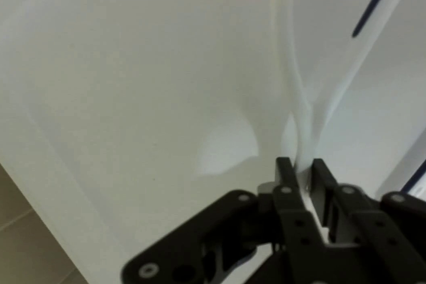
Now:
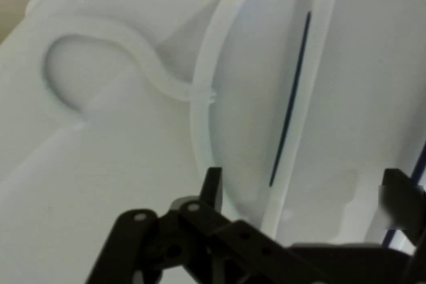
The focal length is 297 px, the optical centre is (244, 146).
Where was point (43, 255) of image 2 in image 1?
[59, 104]
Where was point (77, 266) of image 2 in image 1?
[92, 122]
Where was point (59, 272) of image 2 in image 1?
[73, 127]
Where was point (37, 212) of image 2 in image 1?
[60, 50]
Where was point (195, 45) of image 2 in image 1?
out of view
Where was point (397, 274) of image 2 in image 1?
on the gripper
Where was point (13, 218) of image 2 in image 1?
[34, 54]
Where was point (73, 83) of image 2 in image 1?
out of view
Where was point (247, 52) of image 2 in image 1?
out of view
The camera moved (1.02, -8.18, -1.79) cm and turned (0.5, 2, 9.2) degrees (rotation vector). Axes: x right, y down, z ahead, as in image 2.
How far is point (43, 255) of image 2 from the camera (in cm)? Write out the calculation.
Same point in image 1: (59, 104)
Lens distortion: small
With the camera's turn undone = (59, 104) rotated by (-0.5, -2, -9.2) degrees = (40, 137)
Shift in y = 137 - 255 = -118 px
Pixels from centre = 137 - 146 = -9 px
Depth = (focal length * move down - pixels from centre * move ahead) / shift = (297 * (-8.18) - (-9) * (-1.79)) / (-118) = (-2429.46 - 16.11) / (-118) = -2445.57 / (-118) = 20.7 cm
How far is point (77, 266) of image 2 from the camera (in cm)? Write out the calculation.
Same point in image 1: (92, 122)
Lens distortion: small
With the camera's turn undone = (92, 122) rotated by (-0.5, -2, -9.2) degrees = (77, 150)
Shift in y = 150 - 266 = -116 px
Pixels from centre = 150 - 146 = 4 px
Depth = (focal length * move down - pixels from centre * move ahead) / shift = (297 * (-8.18) - 4 * (-1.79)) / (-116) = (-2429.46 - (-7.16)) / (-116) = -2422.3 / (-116) = 20.9 cm
